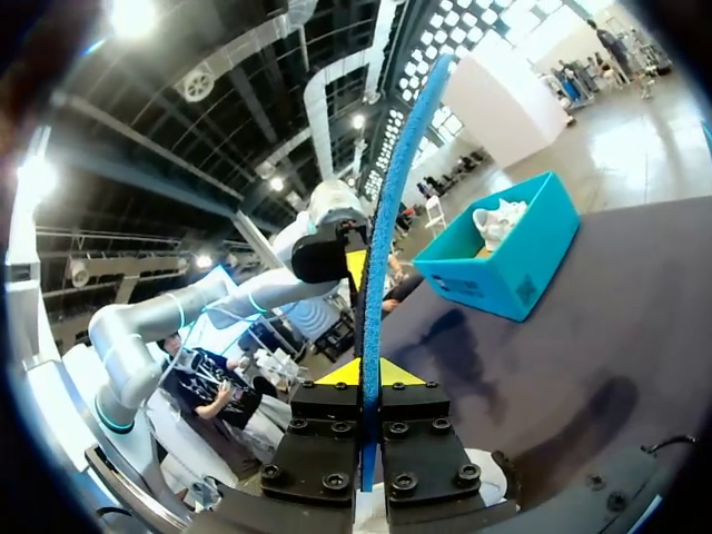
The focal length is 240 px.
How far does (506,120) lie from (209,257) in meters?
8.733

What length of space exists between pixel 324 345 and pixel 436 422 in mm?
3628

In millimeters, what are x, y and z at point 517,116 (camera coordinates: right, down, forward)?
(3167, -3414, 3476)

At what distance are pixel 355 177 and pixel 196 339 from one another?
7025 millimetres

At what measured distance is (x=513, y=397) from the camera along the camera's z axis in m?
0.244

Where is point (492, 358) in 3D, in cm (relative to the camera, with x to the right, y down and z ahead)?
(20.3, 14.4, 33.9)

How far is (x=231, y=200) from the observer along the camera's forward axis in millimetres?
5629

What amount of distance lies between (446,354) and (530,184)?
43.6 centimetres

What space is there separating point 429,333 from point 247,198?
7.025 meters

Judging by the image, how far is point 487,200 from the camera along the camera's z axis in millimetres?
609

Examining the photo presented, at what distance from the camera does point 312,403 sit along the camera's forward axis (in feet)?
0.236

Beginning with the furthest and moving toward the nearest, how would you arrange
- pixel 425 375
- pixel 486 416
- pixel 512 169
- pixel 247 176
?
pixel 247 176 > pixel 512 169 > pixel 425 375 > pixel 486 416

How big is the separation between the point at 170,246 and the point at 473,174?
8.817 metres

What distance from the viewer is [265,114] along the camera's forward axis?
12.454ft

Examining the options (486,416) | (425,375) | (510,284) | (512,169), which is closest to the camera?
(486,416)

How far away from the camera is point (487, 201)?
0.613m

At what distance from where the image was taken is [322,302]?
3.290 metres

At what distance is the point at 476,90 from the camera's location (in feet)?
12.118

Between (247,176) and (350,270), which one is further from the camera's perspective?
(247,176)

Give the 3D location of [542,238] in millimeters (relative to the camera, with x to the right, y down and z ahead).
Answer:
(311, -64, 342)

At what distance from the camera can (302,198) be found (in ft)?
24.680

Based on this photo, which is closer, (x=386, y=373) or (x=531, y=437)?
(x=386, y=373)

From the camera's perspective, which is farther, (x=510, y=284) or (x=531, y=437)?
(x=510, y=284)
